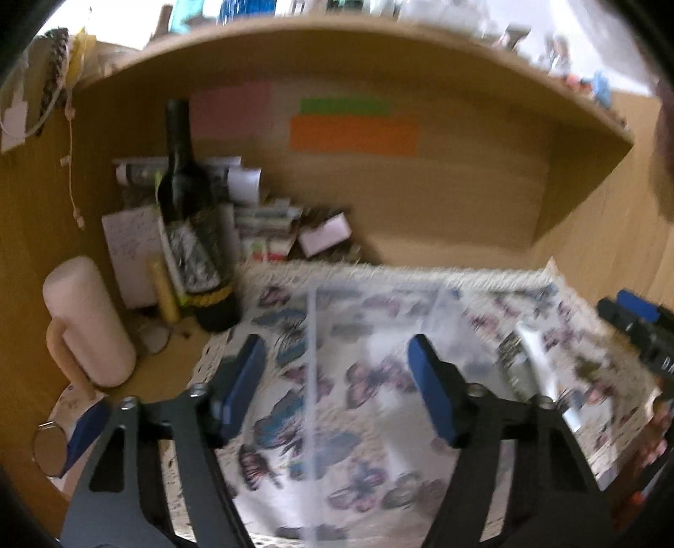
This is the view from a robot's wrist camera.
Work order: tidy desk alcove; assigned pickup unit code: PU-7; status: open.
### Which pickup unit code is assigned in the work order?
The assigned pickup unit code is PU-7.

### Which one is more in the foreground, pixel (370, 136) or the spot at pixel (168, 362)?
The nearer one is the spot at pixel (168, 362).

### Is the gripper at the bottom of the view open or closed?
Open

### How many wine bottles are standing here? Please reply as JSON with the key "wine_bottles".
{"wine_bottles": 1}

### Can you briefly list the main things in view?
Bottle, pink mug-like cylinder, papers, butterfly-print cloth, clear panel, wooden shelf, gripper

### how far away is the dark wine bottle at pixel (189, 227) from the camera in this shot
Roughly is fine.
Maybe 24 cm.

